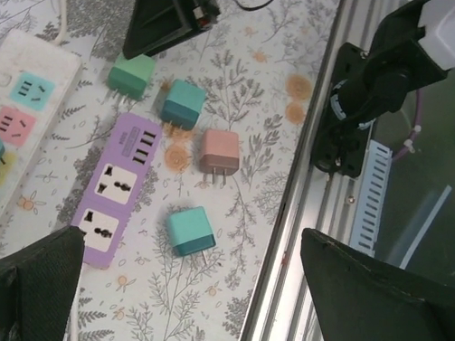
Query: For alignment with the pink plug at (220, 147), would you move the gripper left or right?
Result: right
Query: Looking at the gripper, is the white power strip at (19, 96) off to its left or its right?
Result: left
